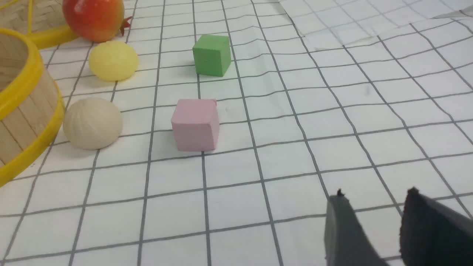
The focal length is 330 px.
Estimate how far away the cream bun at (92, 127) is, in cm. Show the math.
Actual span ≈ 4.8 cm
Opposite edges: (92, 97), (92, 149)
Span in pixels = 149 − 97 = 52 px
Distance from the camera = focal length × actual span / span in pixels = 330 × 4.8 / 52 = 30.5 cm
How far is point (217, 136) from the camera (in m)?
0.312
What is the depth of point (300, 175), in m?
0.274
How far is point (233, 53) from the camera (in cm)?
42.9
